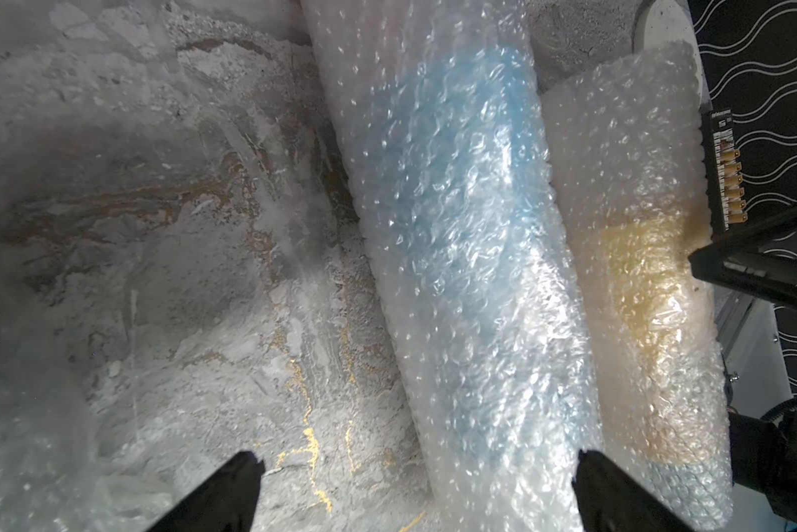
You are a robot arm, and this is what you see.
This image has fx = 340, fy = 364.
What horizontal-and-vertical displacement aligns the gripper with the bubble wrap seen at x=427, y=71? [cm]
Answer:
0.2 cm right and 9.9 cm up
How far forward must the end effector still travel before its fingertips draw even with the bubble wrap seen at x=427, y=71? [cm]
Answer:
Approximately 8.7 cm
